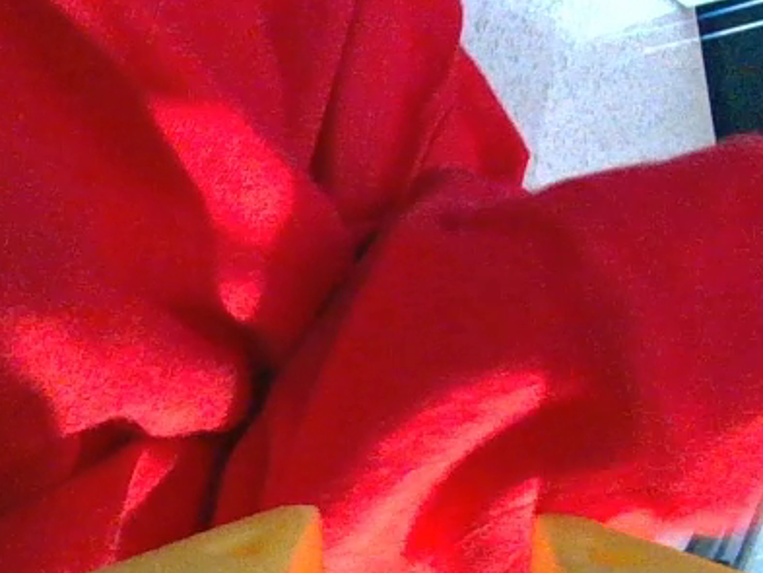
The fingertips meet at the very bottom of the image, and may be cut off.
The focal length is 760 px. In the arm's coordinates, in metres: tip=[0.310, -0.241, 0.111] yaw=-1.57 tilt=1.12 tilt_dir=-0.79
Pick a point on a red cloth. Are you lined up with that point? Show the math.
Red cloth: pixel (158, 160)
Spot straight below the gripper: (138, 521)
Gap right in the image ~ -0.016 m (measured parallel to the ground, though from here the point appears right of the landing spot)
Gap up in the image ~ 0.054 m
Image right, in the arm's axes = (cos(yaw), sin(yaw)) = (cos(-1.57), sin(-1.57)) = (0.001, -1.000)
Image up, in the arm's axes = (-sin(yaw), cos(yaw)) = (1.000, 0.001)
Move = gap right * image right + gap up * image up = -0.016 * (0.001, -1.000) + 0.054 * (1.000, 0.001) = (0.054, 0.016) m
New position = tip + move = (0.310, -0.241) + (0.054, 0.016) = (0.364, -0.225) m
Distance to move = sqrt(0.054**2 + 0.016**2) = 0.056 m
Lined up (within 0.02 m)? 0.056 >= 0.02, so no
